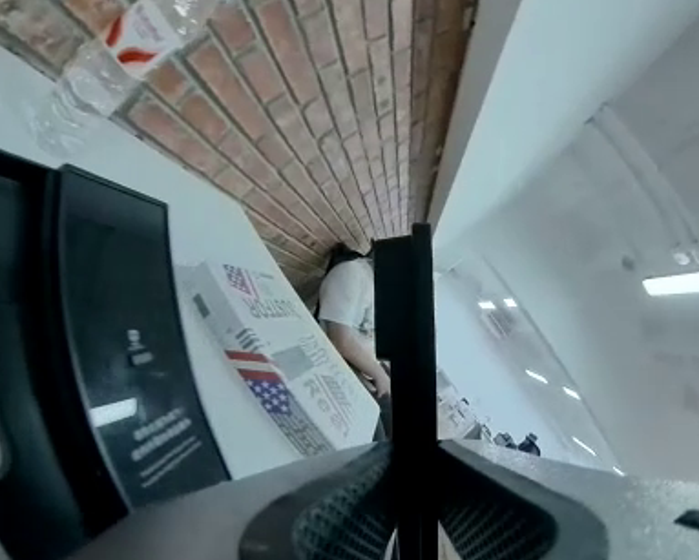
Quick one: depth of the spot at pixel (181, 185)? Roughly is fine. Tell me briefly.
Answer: It's about 0.46m away.
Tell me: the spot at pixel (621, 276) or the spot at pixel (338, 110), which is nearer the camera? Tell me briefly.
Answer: That's the spot at pixel (338, 110).
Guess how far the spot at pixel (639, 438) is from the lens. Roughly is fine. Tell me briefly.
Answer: 2.09m, roughly.
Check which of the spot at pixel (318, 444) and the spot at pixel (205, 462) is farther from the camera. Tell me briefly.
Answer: The spot at pixel (318, 444) is the farther one.
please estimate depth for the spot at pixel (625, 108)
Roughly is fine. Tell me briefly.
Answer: About 1.22m from the camera.
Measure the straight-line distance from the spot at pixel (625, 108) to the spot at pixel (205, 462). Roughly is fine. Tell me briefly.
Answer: Best guess: 2.66m.
